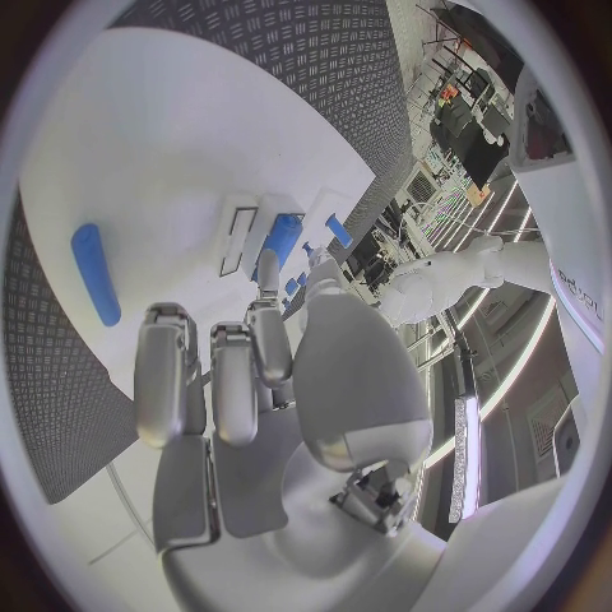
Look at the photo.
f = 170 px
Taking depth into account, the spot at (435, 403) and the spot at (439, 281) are 219.8 cm apart.
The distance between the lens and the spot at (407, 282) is 31.2 cm.
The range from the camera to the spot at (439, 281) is 30.7 cm.
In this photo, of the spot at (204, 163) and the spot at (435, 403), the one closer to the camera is the spot at (204, 163).
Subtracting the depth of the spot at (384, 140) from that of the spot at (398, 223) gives 44.5 cm.
